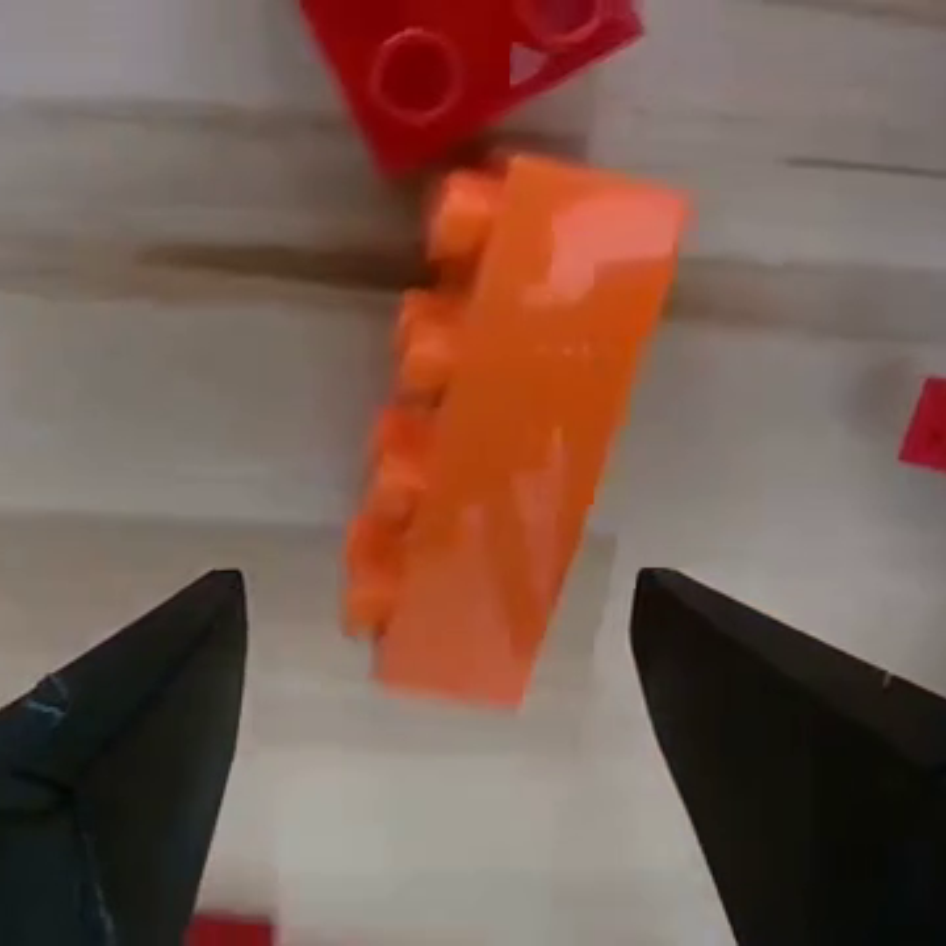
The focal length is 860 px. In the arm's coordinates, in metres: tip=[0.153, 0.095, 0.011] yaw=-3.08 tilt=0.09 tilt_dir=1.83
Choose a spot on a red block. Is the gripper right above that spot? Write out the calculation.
Red block: at (461, 64)
Spot straight below the gripper: (463, 611)
Gap right in the image: about -0.002 m
Gap up in the image: about 0.063 m
Image right, in the arm's axes = (cos(yaw), sin(yaw)) = (cos(-3.08), sin(-3.08)) = (-0.998, -0.062)
Image up, in the arm's axes = (-sin(yaw), cos(yaw)) = (0.062, -0.998)
Move = gap right * image right + gap up * image up = -0.002 * (-0.998, -0.062) + 0.063 * (0.062, -0.998) = (0.006, -0.063) m
New position = tip + move = (0.153, 0.095) + (0.006, -0.063) = (0.159, 0.032) m
Distance to move = sqrt(0.006^2 + (-0.063)^2) = 0.063 m
Lined up (within 0.02 m)? 0.063 >= 0.02, so no
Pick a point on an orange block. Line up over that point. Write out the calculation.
Orange block: at (516, 432)
Spot straight below the gripper: (463, 611)
Gap right in the image: about 0.004 m
Gap up in the image: about 0.027 m
Image right, in the arm's axes = (cos(yaw), sin(yaw)) = (cos(-3.08), sin(-3.08)) = (-0.998, -0.062)
Image up, in the arm's axes = (-sin(yaw), cos(yaw)) = (0.062, -0.998)
Move = gap right * image right + gap up * image up = 0.004 * (-0.998, -0.062) + 0.027 * (0.062, -0.998) = (-0.002, -0.027) m
New position = tip + move = (0.153, 0.095) + (-0.002, -0.027) = (0.151, 0.068) m
Distance to move = sqrt((-0.002)^2 + (-0.027)^2) = 0.027 m
Lined up before the move (within 0.02 m)? 0.027 >= 0.02, so no
